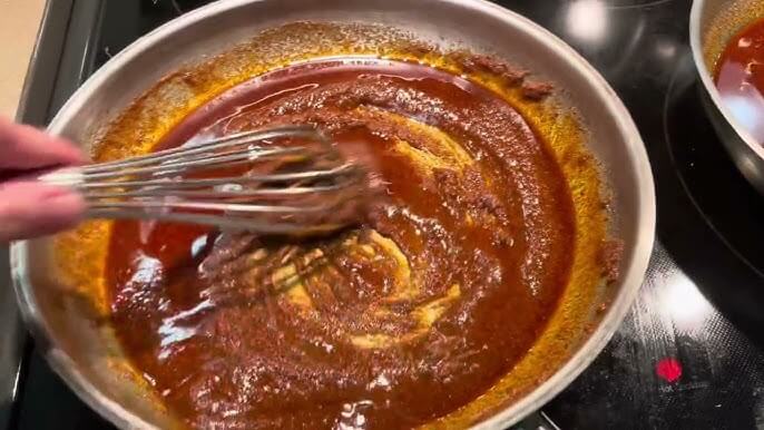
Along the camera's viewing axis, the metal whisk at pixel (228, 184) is 0.523 m out.
